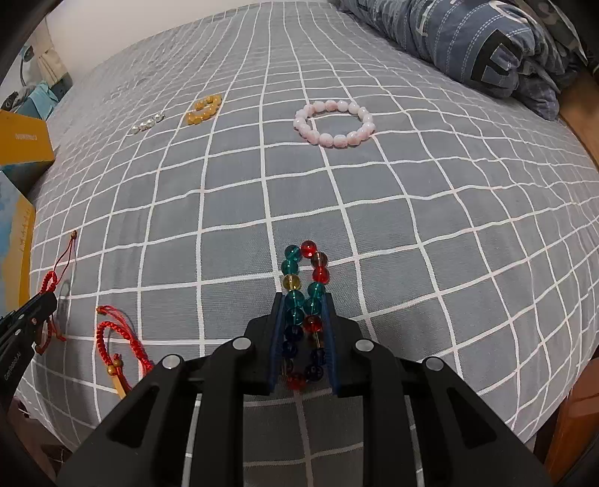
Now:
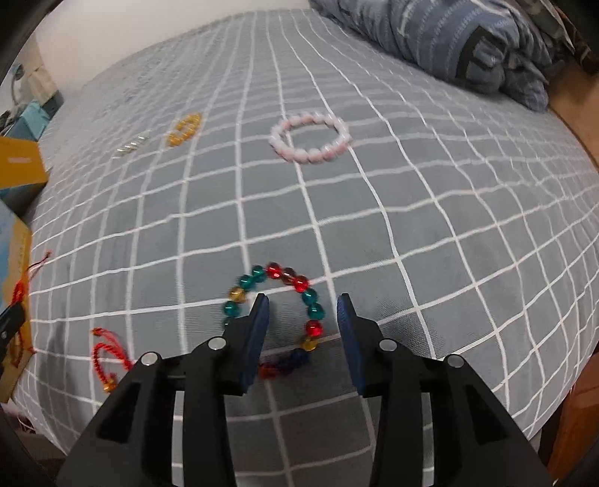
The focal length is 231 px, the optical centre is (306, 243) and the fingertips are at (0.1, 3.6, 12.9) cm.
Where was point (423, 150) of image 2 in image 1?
[443, 144]
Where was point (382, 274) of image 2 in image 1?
[405, 258]
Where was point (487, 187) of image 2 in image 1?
[502, 185]
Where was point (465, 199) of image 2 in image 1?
[482, 193]
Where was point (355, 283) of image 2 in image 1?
[380, 266]
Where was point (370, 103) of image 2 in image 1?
[391, 96]
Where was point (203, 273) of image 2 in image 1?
[222, 249]
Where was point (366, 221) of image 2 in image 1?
[391, 207]
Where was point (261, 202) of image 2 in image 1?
[287, 181]
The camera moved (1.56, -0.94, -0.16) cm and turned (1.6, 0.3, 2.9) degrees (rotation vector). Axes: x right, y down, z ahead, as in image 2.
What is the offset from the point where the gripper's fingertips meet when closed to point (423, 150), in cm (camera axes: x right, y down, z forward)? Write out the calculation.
In image 1: (443, 144)
Lens distortion: too large to triangulate
Depth ≈ 18.4 cm
Right of the camera ≈ 11.1 cm
Down from the camera ≈ -8.8 cm
From the fingertips = (right, down, depth) − fingertips = (11.1, -8.8, 18.4) − (0.1, 3.6, 12.9) = (11.0, -12.4, 5.5) cm
Between the fingers? no
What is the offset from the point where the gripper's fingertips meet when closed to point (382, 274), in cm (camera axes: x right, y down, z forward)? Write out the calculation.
In image 1: (405, 258)
Lens distortion: too large to triangulate
Depth ≈ 13.8 cm
Right of the camera ≈ 4.8 cm
Down from the camera ≈ 1.9 cm
From the fingertips = (right, down, depth) − fingertips = (4.8, 1.9, 13.8) − (0.1, 3.6, 12.9) = (4.7, -1.7, 0.9) cm
Between the fingers? maybe
